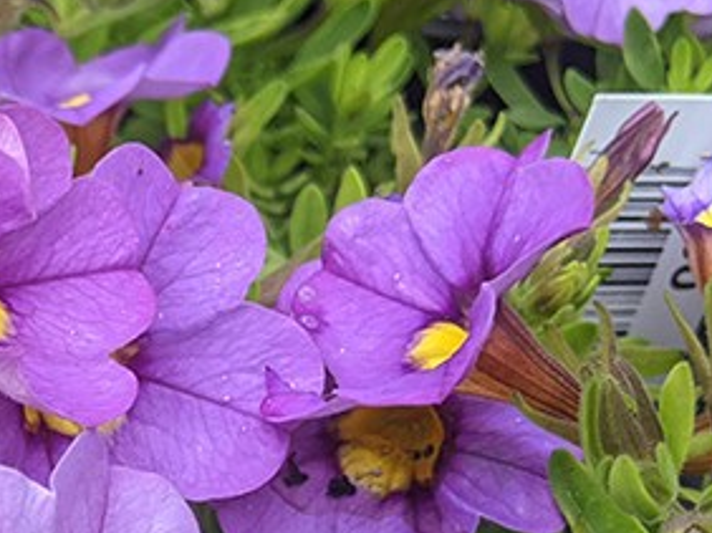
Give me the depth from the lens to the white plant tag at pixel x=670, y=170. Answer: 24.5 centimeters
